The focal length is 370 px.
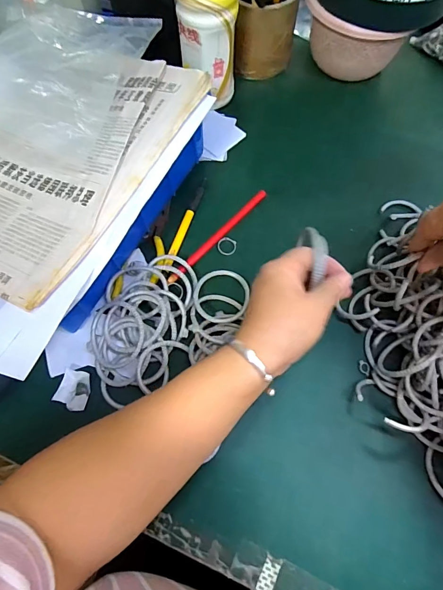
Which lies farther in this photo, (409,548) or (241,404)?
(409,548)

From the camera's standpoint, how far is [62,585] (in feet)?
0.728

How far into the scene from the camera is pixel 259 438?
0.332 metres

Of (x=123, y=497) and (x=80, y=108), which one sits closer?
(x=123, y=497)

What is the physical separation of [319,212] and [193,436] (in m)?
0.304

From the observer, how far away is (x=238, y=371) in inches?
9.86

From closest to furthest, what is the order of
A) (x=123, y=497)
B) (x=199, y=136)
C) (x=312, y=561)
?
(x=123, y=497) → (x=312, y=561) → (x=199, y=136)

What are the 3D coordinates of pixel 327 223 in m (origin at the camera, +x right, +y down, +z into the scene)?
(0.125, -0.085, 0.431)

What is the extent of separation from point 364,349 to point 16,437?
0.364 metres

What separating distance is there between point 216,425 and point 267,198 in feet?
0.927

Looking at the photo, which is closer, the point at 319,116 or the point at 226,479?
the point at 226,479

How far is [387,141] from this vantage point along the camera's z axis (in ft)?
1.538

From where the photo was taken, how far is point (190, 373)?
0.259 metres

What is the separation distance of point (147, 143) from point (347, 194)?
0.250m

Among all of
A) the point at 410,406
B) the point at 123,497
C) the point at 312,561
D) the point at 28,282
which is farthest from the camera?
the point at 410,406

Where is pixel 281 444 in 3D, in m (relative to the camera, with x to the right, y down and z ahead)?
(0.055, 0.136, 0.332)

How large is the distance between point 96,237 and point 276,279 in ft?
0.481

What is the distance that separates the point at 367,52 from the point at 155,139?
31.3cm

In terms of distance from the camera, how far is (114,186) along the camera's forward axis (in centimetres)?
30.9

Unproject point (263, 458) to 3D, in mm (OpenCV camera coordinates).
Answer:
(38, 146, 327)

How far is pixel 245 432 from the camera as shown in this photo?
1.092 ft

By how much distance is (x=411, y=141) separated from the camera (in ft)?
1.539

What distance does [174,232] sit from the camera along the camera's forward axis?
412mm
